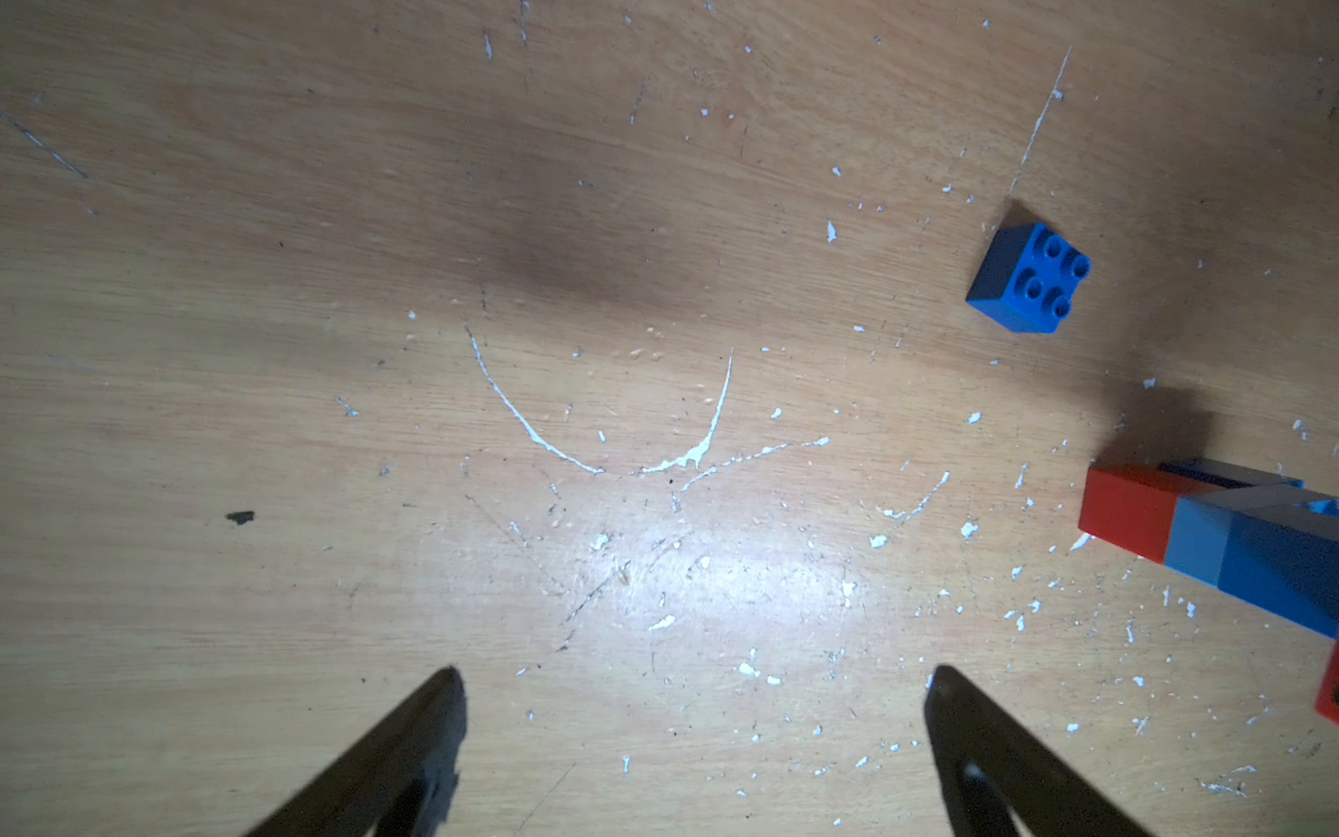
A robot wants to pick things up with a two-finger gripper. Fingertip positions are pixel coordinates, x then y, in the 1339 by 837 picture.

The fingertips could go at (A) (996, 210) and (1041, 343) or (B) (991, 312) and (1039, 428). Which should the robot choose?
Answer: A

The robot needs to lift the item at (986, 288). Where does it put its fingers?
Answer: [[976, 194], [1048, 363]]

